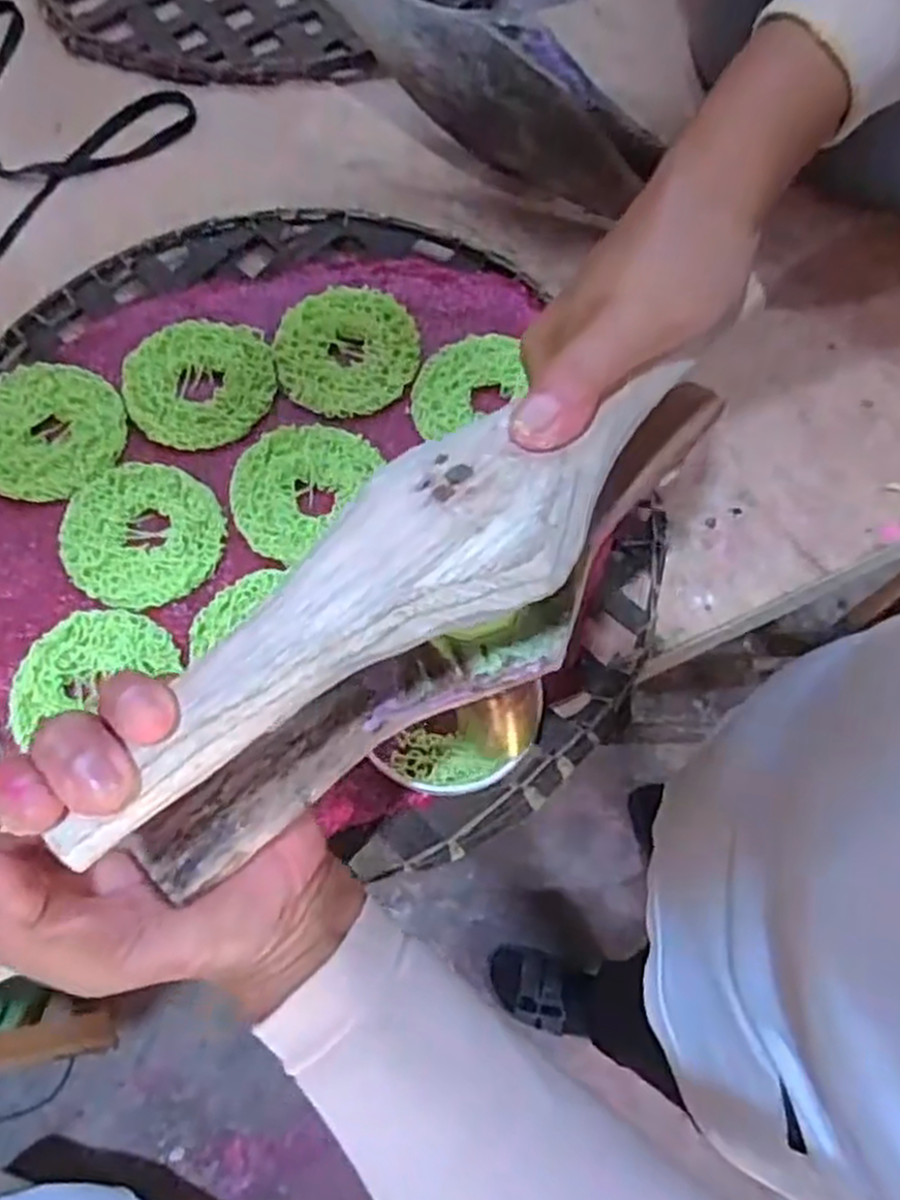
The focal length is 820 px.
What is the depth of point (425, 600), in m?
0.218
